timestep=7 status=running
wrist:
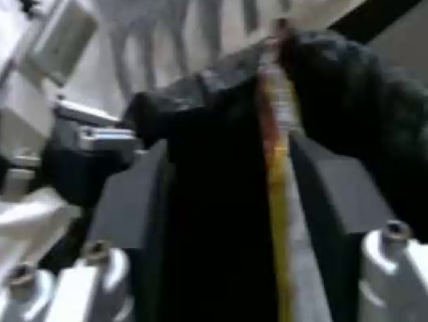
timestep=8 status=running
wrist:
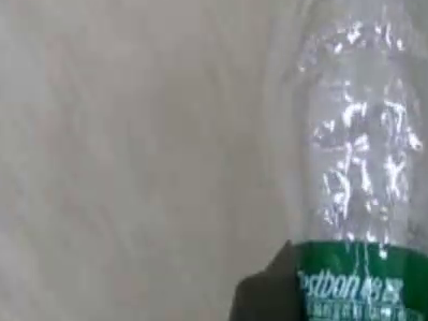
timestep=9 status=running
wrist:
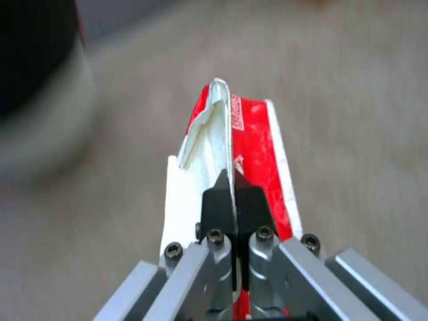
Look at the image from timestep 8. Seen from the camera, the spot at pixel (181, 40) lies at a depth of 24.7 cm.
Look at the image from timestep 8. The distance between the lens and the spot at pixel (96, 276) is 22.4 cm.
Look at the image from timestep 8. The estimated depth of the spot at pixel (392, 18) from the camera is 12.3 cm.
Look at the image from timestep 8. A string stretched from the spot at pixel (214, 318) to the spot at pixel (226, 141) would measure 5.6 cm.
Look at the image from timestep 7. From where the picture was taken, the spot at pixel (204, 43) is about 58.8 cm away.
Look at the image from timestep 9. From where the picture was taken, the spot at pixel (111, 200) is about 35.6 cm away.
